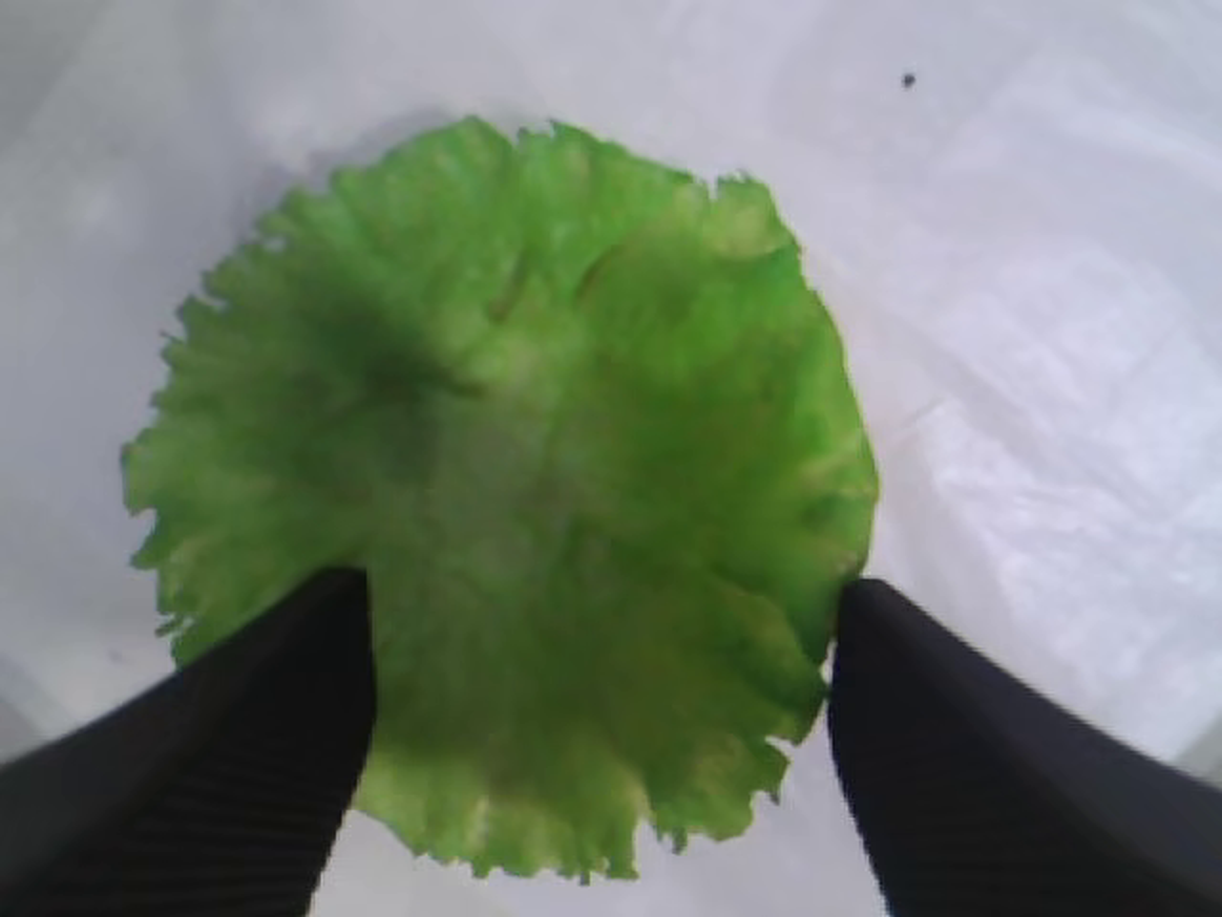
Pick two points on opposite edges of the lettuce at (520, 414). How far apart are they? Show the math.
True span ≈ 10.7 cm
Edge pixels: (397, 832), (601, 141)
Span in the image = √((601 − 397)² + (832 − 141)²) = 720 px
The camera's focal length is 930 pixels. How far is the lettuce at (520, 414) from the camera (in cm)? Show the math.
Depth = focal length × true span ÷ span in the image = 930 × 10.7 ÷ 720 = 13.8 cm
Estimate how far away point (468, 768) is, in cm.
14.1
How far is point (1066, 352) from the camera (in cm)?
15.3
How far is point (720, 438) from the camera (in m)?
0.139
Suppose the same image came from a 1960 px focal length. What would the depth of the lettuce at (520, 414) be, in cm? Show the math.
Depth = focal length × true span ÷ span in the image = 1960 × 10.7 ÷ 720 = 29.1 cm
